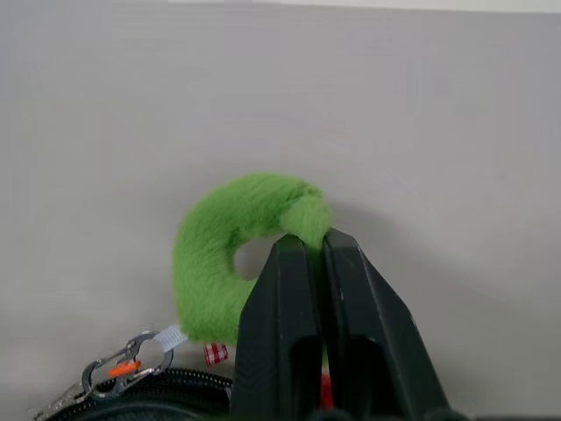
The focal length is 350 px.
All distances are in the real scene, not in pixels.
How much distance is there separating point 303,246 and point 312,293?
1.5 cm

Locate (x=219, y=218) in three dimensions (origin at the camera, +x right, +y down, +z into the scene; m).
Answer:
(-0.016, 0.003, 0.100)

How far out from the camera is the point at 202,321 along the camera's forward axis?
0.300ft

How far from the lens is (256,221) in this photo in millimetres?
100

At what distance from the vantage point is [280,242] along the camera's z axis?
0.272ft

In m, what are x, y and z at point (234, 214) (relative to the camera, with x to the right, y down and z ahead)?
(-0.012, 0.002, 0.100)

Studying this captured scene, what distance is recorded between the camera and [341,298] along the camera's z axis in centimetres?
6.6

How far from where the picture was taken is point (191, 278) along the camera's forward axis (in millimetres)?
95

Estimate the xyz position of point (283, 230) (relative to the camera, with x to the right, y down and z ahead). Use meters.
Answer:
(0.002, 0.006, 0.098)

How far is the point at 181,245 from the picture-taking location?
3.95 inches

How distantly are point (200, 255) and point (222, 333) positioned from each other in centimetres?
2.2

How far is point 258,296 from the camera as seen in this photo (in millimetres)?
70

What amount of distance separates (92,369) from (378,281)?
134 millimetres

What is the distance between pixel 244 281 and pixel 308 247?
0.075 feet

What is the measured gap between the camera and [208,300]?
9.2cm

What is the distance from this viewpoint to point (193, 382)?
132 millimetres
